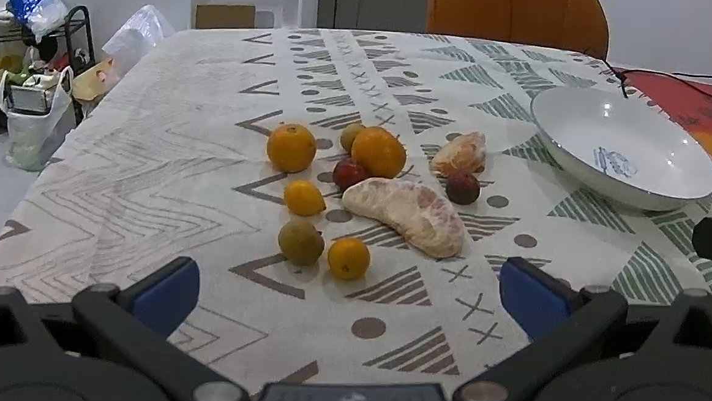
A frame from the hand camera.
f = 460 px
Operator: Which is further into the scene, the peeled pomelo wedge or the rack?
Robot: rack
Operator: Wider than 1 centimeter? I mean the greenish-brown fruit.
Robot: yes
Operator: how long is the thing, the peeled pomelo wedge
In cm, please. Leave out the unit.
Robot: 8.5
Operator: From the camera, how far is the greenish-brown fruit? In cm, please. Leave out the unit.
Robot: 26.5
